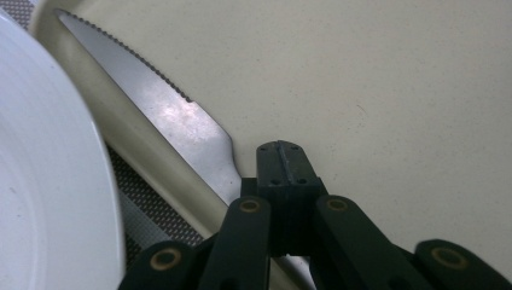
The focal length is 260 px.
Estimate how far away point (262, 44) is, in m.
0.124
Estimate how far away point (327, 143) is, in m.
0.117
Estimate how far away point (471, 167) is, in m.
0.117
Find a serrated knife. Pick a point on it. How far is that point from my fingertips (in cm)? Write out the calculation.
Where the fingertips would meet: pixel (278, 162), depth ≈ 11.4 cm
Serrated knife: pixel (185, 125), depth ≈ 11.5 cm
Forward = object depth − fingertip depth = 11.5 − 11.4 = 0.1 cm
Right of the fingertips ≈ -4.1 cm
Down from the fingertips ≈ -1.6 cm
Distance = √(forward² + right² + down²) = √(0.1² + (-4.1)² + (-1.6)²) = 4.4 cm
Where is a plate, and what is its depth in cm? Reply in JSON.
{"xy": [63, 244], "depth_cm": 8.6}
